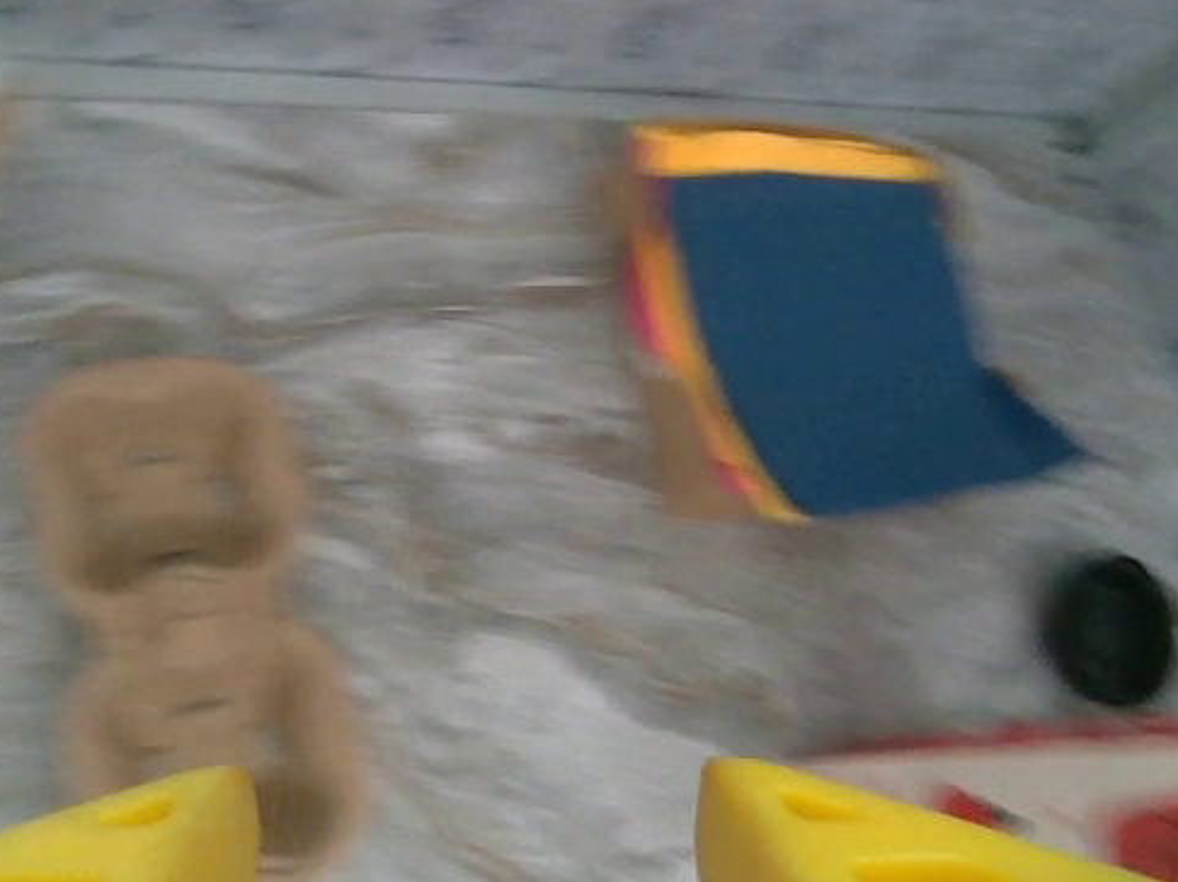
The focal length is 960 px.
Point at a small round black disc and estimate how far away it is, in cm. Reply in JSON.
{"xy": [1111, 626], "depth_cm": 55.0}
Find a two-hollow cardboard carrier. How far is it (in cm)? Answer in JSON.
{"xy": [183, 602], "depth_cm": 36.1}
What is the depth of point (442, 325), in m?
0.49
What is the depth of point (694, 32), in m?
0.57
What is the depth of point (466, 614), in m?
0.44
